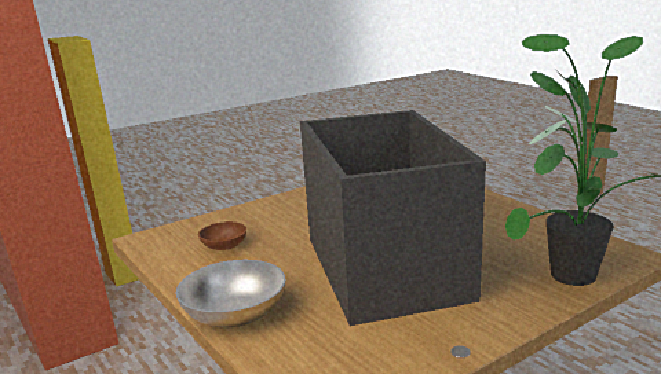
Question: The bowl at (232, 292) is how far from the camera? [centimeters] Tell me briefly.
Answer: Somewhere near 98.1 cm.

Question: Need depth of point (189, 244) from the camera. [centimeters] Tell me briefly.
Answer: Roughly 117.8 cm.

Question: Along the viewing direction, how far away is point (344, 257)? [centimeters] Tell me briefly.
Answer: 85.1 cm or so.

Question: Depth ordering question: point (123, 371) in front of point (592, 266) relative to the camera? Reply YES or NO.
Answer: NO.

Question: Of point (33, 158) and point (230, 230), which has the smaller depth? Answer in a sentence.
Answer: That's point (230, 230).

